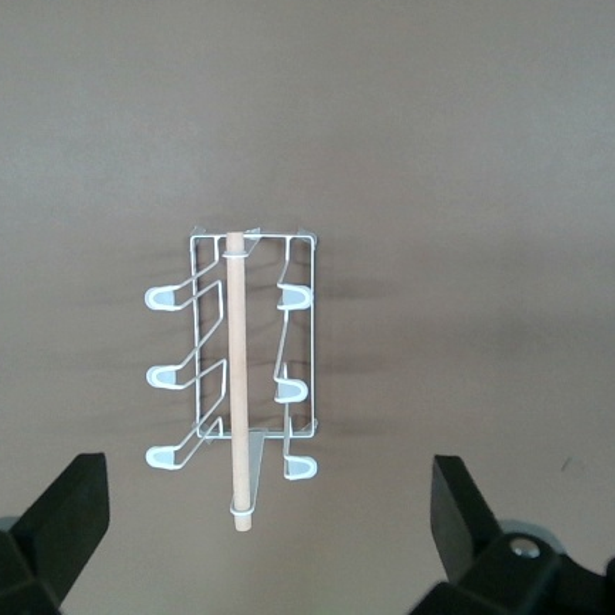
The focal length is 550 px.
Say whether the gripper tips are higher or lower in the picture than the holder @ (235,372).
lower
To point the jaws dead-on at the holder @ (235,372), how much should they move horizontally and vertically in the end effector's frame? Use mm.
left by 45 millimetres; down by 35 millimetres
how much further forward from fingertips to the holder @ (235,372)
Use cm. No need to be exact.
27 centimetres
